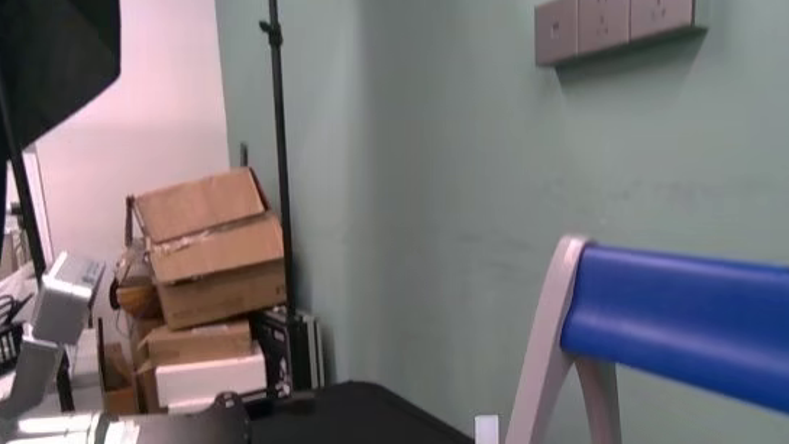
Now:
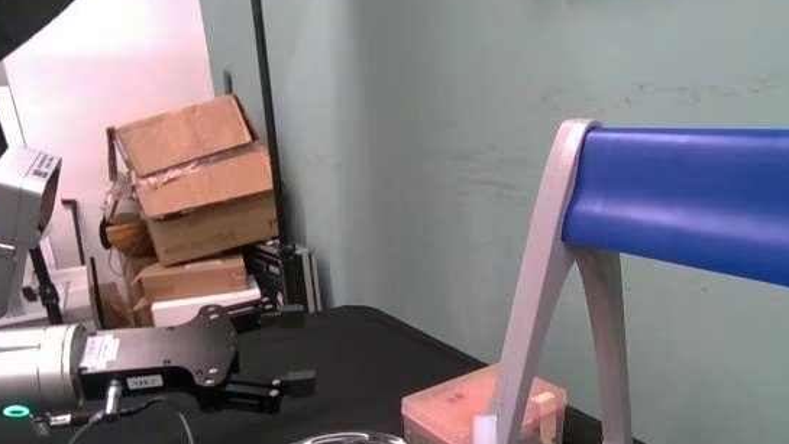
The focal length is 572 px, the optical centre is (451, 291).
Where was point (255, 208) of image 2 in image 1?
[263, 275]
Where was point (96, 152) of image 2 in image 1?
[114, 218]
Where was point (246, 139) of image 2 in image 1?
[259, 209]
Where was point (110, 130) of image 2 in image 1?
[130, 199]
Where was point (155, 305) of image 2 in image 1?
[159, 369]
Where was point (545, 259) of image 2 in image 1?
[545, 360]
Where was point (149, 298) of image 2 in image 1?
[154, 361]
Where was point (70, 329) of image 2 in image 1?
[95, 415]
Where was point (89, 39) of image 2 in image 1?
[115, 112]
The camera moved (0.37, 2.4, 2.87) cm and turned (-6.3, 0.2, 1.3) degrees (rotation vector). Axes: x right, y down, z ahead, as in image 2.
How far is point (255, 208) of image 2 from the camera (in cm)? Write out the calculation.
Match in image 1: (263, 275)
Lens distortion: small
Corrected for the turn = (263, 275) rotated by (6.3, -0.2, -1.3) degrees = (258, 216)
Disparity in y = 216 − 208 = 8 px, too small to triangulate
Depth ≈ 181.1 cm
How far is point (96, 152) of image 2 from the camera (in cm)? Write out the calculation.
Match in image 1: (114, 218)
Lens distortion: small
Corrected for the turn = (114, 218) rotated by (6.3, -0.2, -1.3) degrees = (102, 161)
Disparity in y = 161 − 152 = 9 px, too small to triangulate
Depth ≈ 227.4 cm
